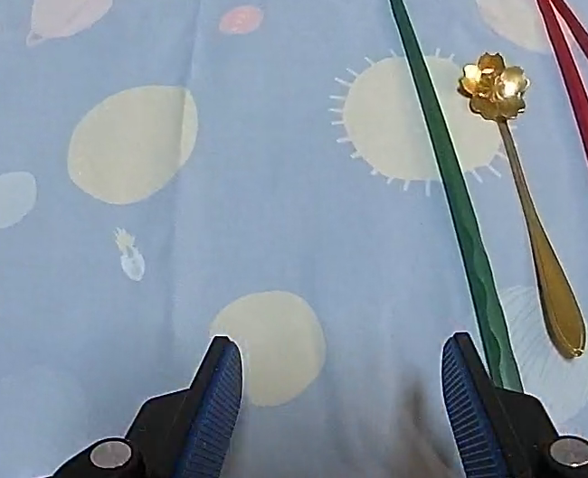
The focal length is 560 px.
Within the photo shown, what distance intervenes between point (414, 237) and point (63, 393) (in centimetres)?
12.0

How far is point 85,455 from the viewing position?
3.16 inches

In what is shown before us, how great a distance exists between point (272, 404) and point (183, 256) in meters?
0.055

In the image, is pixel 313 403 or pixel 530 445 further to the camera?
pixel 313 403

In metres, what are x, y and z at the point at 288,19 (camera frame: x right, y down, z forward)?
(-0.003, -0.093, 0.224)

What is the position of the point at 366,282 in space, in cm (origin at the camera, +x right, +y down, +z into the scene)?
(2.2, 1.3, 16.8)

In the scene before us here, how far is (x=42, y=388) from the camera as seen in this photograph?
15.3 centimetres

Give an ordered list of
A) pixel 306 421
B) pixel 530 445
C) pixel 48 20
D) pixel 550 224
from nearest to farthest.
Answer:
pixel 530 445
pixel 306 421
pixel 550 224
pixel 48 20

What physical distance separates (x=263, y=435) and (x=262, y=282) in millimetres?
47

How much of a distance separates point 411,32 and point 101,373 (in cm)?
17.7

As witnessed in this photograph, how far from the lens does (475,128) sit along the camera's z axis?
0.196 metres

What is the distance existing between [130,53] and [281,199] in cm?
9.7

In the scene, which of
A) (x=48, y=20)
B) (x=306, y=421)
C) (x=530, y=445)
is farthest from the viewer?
(x=48, y=20)

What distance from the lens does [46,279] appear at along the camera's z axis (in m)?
0.170

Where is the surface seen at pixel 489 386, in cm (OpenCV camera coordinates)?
(3.6, 2.8, 9.7)

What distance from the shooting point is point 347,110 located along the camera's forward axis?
0.656ft

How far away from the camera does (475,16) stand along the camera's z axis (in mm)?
225

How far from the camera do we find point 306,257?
173 millimetres

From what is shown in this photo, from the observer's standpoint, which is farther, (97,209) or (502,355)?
(97,209)

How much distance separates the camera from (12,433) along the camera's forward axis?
147mm

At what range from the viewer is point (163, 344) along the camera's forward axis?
6.30 inches

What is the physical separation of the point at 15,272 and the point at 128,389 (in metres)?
0.058

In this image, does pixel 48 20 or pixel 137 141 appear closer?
pixel 137 141
